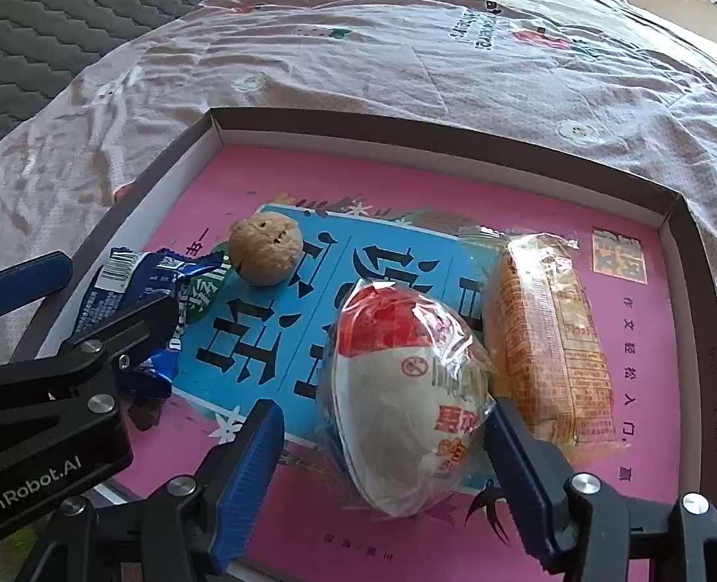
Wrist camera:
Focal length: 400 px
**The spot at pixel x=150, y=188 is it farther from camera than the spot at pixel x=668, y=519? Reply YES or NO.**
YES.

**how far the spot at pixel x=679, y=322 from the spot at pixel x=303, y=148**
0.220 m.

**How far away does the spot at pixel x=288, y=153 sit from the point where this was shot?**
0.226 m.

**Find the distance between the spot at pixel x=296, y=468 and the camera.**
0.124 m.

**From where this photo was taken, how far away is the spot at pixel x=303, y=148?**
0.224 m.

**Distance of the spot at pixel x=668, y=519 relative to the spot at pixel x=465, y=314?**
0.109 m.

